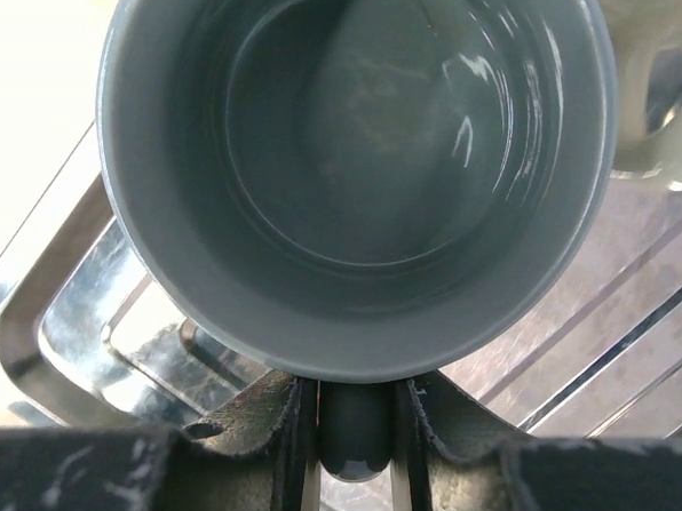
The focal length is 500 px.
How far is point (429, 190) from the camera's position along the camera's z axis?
0.15m

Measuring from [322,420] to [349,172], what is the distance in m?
0.09

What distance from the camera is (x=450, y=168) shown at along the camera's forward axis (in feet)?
0.48

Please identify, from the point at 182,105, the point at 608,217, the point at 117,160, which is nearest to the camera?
the point at 117,160

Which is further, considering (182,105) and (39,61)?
(39,61)

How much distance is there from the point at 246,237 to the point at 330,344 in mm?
43

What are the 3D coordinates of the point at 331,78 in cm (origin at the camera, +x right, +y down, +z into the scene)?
(-0.3, -5.1, 14.4)

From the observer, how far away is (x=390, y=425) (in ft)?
0.24

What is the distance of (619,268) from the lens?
0.17 meters

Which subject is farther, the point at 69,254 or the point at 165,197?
the point at 69,254

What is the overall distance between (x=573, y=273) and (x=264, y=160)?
0.12 metres

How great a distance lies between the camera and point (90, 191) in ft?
0.60

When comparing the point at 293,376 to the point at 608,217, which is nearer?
the point at 293,376

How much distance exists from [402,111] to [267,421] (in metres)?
0.10

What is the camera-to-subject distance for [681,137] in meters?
0.10

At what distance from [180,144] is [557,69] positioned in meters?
0.08

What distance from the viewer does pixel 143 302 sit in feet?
0.63

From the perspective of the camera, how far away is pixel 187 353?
198mm

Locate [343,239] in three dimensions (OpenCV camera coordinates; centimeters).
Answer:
(0.1, -0.5, 15.4)

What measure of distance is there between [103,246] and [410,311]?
125mm

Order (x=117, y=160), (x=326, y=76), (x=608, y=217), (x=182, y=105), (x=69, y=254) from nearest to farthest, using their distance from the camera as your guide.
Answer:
1. (x=117, y=160)
2. (x=182, y=105)
3. (x=326, y=76)
4. (x=608, y=217)
5. (x=69, y=254)

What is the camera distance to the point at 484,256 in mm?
126

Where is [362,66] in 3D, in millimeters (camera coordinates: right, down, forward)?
(6, -54, 143)
